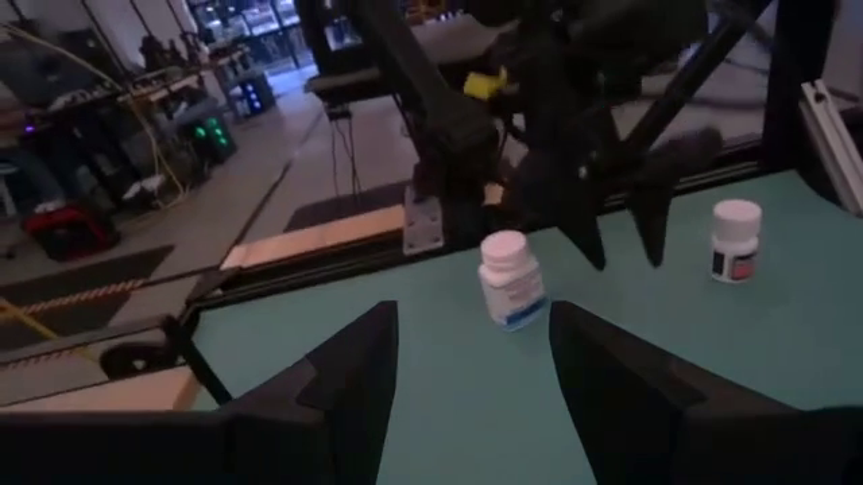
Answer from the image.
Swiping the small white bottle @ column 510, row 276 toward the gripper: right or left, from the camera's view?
left
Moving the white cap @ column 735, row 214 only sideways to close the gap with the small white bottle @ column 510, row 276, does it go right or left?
left
